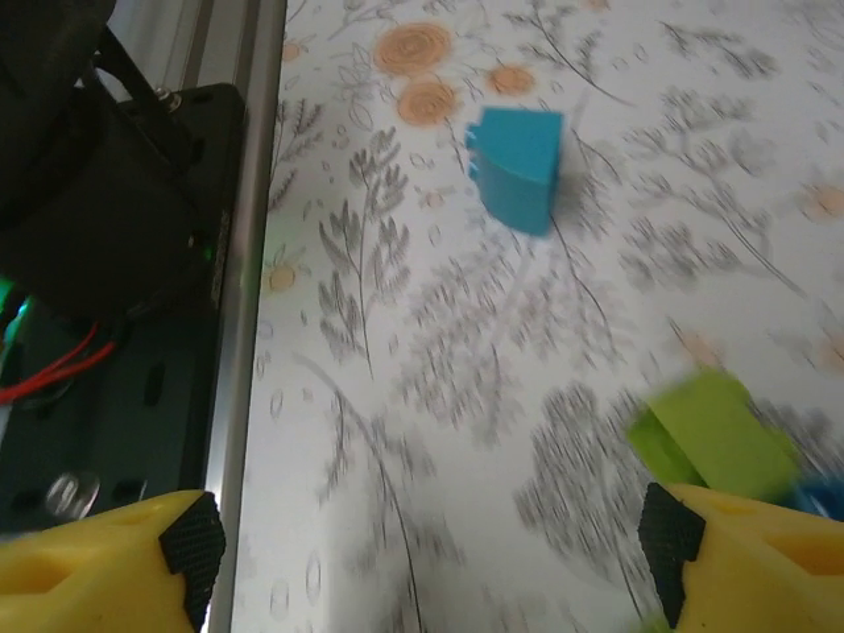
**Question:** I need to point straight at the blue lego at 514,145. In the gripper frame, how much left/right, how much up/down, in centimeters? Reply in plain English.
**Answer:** Aligning the claw with the blue lego at 514,145 in the gripper frame takes 3.0 cm right and 5.1 cm up.

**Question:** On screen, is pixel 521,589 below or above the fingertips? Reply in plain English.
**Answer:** Pixel 521,589 appears below the fingertips in the 2D image.

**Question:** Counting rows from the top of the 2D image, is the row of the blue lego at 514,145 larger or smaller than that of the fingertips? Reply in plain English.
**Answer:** The row number is smaller for the blue lego at 514,145.

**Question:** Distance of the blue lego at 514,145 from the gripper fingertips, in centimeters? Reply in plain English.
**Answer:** Measured at the fingertips, my distance to the blue lego at 514,145 is 12.5 cm.

